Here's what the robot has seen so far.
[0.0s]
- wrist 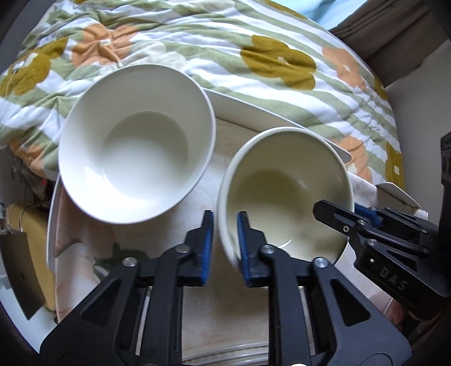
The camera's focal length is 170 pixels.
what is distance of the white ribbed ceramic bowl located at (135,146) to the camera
4.9 in
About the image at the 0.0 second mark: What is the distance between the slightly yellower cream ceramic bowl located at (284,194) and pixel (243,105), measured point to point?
3.3 in
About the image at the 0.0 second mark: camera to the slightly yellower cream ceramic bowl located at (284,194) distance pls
5.7 in
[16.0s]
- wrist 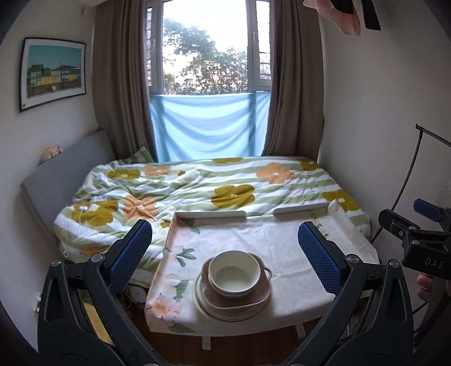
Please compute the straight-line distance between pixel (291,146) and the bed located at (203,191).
37.4 in
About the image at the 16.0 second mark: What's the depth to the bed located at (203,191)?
40.8 in
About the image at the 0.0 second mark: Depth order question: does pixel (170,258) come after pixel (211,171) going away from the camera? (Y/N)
N
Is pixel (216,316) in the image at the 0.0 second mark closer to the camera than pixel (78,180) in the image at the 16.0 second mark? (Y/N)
Y
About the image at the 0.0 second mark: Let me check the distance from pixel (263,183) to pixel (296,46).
23.0 in
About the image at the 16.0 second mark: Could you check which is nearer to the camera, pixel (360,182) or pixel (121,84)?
Pixel (360,182)
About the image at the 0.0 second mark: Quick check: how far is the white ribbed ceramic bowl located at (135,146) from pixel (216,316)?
6.5 in
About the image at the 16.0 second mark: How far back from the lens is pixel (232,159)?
54.4 in
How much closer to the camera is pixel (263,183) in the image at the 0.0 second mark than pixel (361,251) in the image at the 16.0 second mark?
9.0 in
